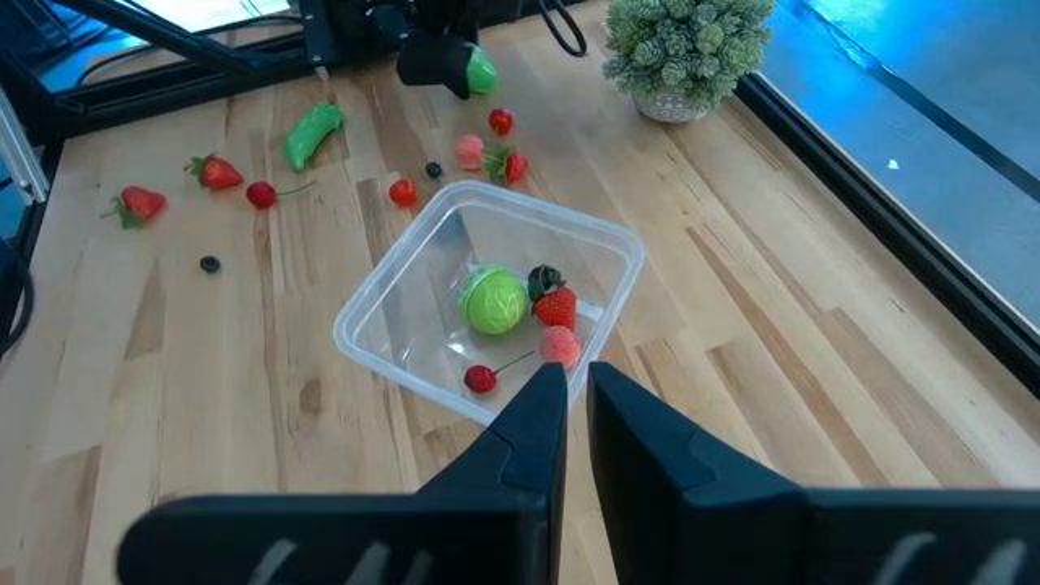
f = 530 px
Q1. Facing the camera, which way do I nudge the strawberry at (215,171) so it gets nearer the green ball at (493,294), my right or left?
1: right
2: left
A1. 2: left

Q2. Copying the photo's arrangement of the strawberry at (215,171) and the green ball onto a shelf, which side would the green ball occupy, right or left?
1: left
2: right
A2. 2: right

Q3. In a Cartesian frame with y pointing up over the image, would subtracting the y of the strawberry at (215,171) from the y of the green ball give a positive or negative number?
1: positive
2: negative
A3. 2: negative

Q4. Plotting raw top-origin pixel (x, y) centers on a standard y-up chart, which point sits nearer the chart's bottom, the green ball or the strawberry at (215,171)?
1: the strawberry
2: the green ball
A4. 1: the strawberry

